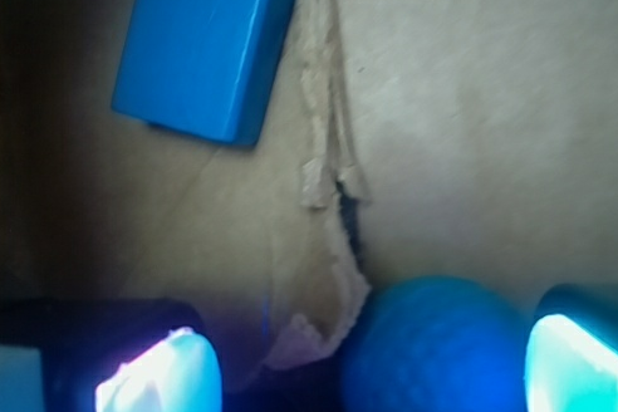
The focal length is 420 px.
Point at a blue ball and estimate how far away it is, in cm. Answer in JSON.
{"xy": [432, 356], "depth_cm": 7.1}
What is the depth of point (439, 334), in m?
0.073
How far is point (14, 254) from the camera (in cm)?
10.2
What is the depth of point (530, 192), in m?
0.099
